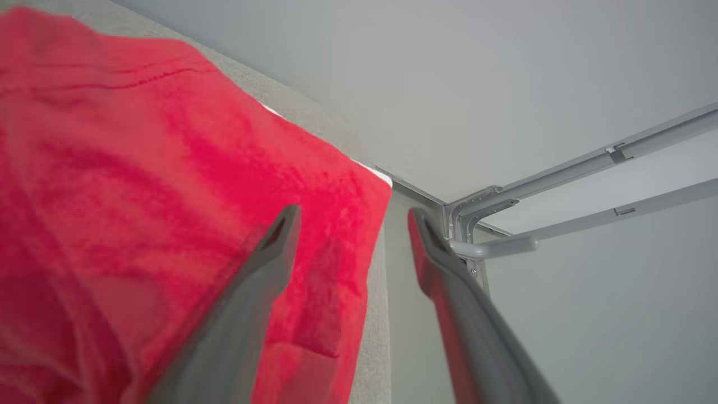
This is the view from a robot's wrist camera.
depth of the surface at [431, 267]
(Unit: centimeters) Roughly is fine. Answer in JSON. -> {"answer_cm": 8}
